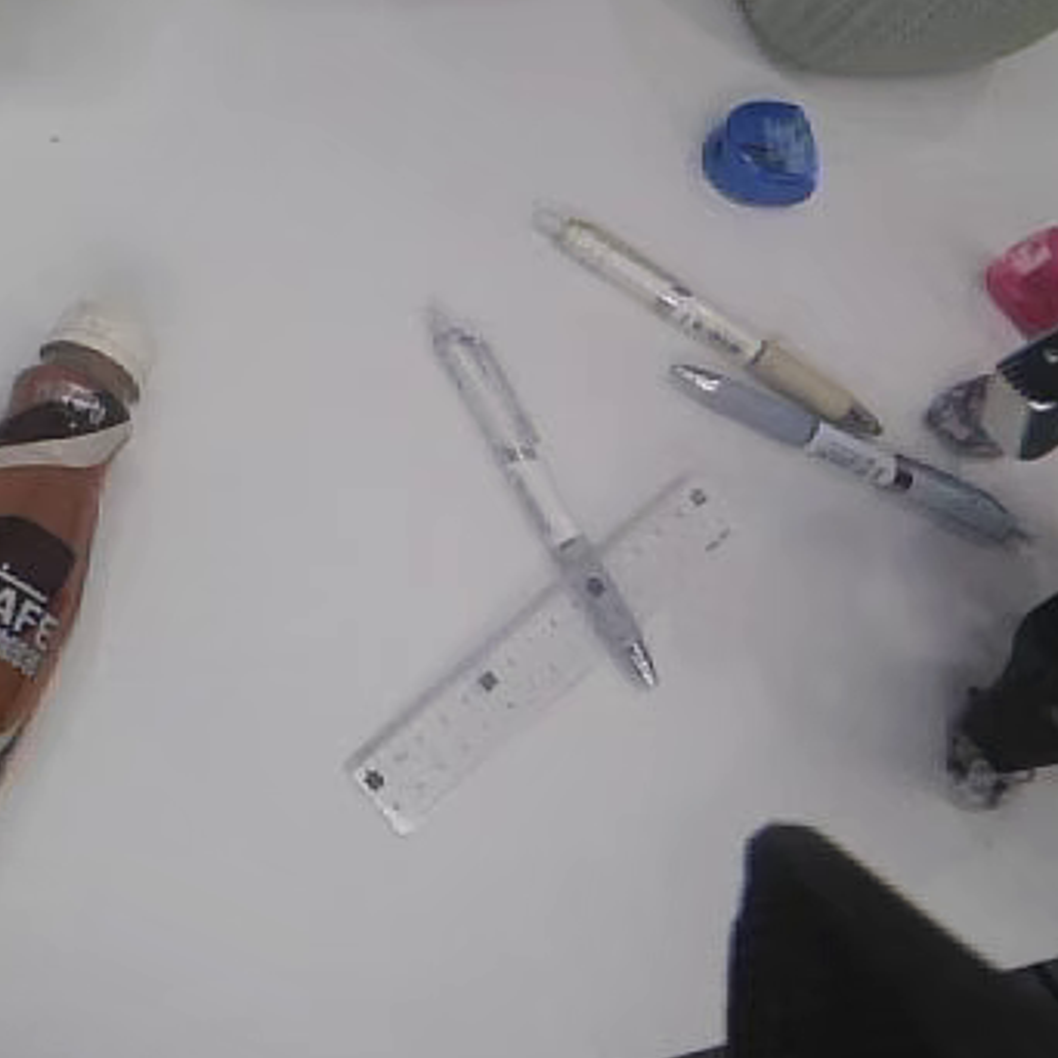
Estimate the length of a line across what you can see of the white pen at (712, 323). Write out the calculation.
True size ≈ 14.7 cm
Edge pixels: (538, 212), (879, 431)
Apparent size = √((879 − 538)² + (431 − 212)²) = 405 px
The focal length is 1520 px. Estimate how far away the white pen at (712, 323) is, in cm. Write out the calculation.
Depth = focal length × true size / apparent size = 1520 × 14.7 / 405 = 55.2 cm
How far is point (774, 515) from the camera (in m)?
0.541
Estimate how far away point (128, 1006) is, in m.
0.439
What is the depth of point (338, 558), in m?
0.496
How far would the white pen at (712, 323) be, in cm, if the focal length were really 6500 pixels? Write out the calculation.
Depth = focal length × true size / apparent size = 6500 × 14.7 / 405 = 235.9 cm
